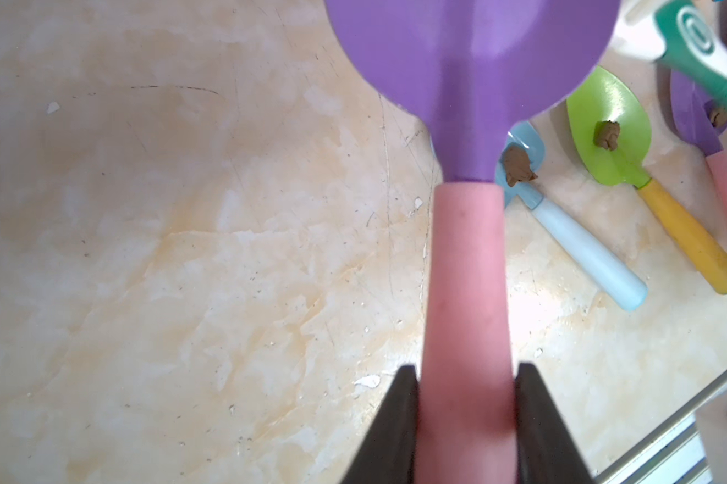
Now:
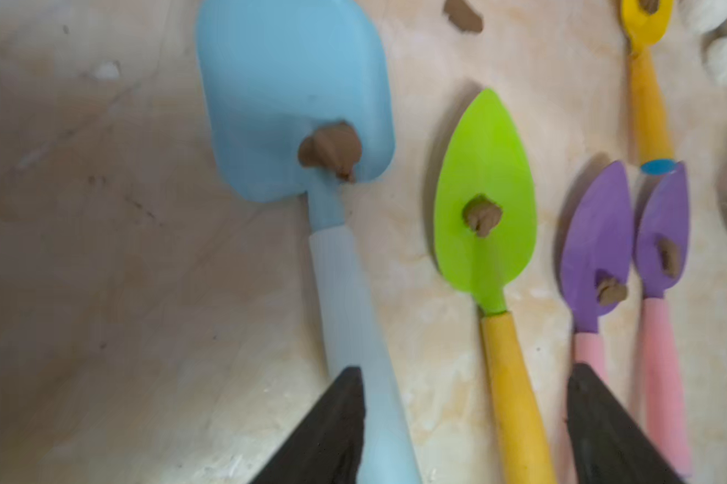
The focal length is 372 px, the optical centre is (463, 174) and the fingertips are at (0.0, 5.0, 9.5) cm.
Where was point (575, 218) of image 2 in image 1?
[671, 84]
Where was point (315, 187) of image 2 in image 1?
[521, 190]
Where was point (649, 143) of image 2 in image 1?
out of view
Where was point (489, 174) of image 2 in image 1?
[599, 106]
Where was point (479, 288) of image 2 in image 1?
[627, 175]
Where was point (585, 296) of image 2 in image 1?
[703, 127]
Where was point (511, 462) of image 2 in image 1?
[690, 252]
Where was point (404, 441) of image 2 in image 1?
[624, 269]
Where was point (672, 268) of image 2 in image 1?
out of view
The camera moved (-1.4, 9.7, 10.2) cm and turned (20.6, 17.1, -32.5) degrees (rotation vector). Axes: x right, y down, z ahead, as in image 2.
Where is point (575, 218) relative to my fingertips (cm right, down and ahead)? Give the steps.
In image 1: (671, 84)
Lens distortion: small, but non-square pixels can throw off triangulation
Estimated depth ≈ 24.1 cm
Right of the camera ≈ 7.2 cm
Down from the camera ≈ 2.7 cm
Offset = (right, down, depth) - fingertips = (7.2, 2.7, 24.1) - (0.0, 5.0, 9.5) = (7.2, -2.3, 14.6) cm
Between the fingers? no
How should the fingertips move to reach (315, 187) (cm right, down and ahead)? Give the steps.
In image 1: (521, 190)
Lens distortion: small
Corrected for the turn = (521, 190) rotated by (-20.6, -17.1, 32.5) degrees = (354, 326)
Disparity in y = 326 - 187 = 139 px
Pixels from centre = 326 - 174 = 152 px
Depth = (focal length * move down - pixels from centre * move ahead) / disparity = (372 * 9.7 - 152 * 10.2) / 139 = (3608.4 - 1550.4) / 139 = 2058 / 139 = 14.8 cm
Right of the camera = (x - centre x) * depth / focal length = (315 - 463) * 14.8 / 372 = -5.9 cm
Down from the camera = (y - centre y) * depth / focal length = (187 - 174) * 14.8 / 372 = 0.5 cm
Offset = (right, down, depth) - fingertips = (-5.9, 0.5, 14.8) - (0.0, 5.0, 9.5) = (-5.9, -4.5, 5.3) cm
Between the fingers? no
